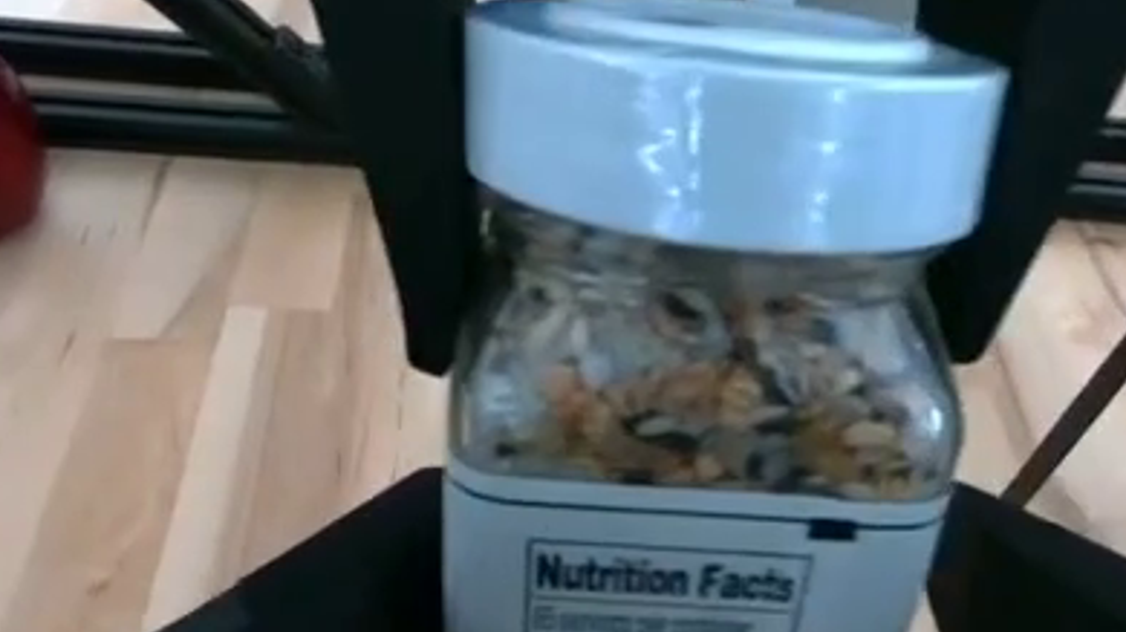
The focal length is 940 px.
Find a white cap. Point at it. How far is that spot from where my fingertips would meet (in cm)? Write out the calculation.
Where the fingertips would meet: at (700, 516), depth ≈ 10.9 cm
White cap: at (697, 119), depth ≈ 6.3 cm
Forward = object depth - fingertip depth = 6.3 - 10.9 = -4.6 cm
Right of the fingertips ≈ -0.5 cm
Down from the fingertips ≈ -3.4 cm
Straight-line distance = sqrt(forward^2 + right^2 + down^2) = sqrt((-4.6)^2 + (-0.5)^2 + (-3.4)^2) = 5.7 cm
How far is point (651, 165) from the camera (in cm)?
6.5
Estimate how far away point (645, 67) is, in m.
0.063
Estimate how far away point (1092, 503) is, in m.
0.404
